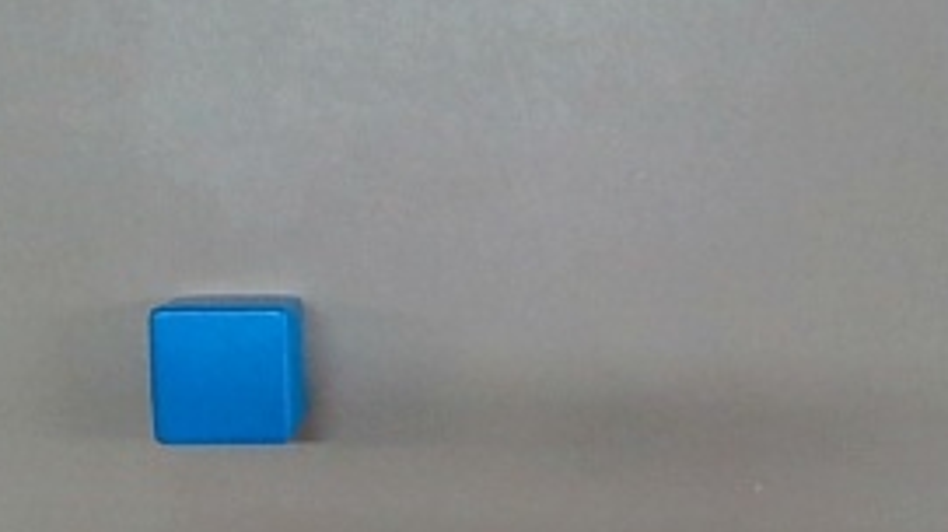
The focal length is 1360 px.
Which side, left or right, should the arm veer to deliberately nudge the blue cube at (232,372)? Left
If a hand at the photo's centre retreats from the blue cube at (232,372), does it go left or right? Right
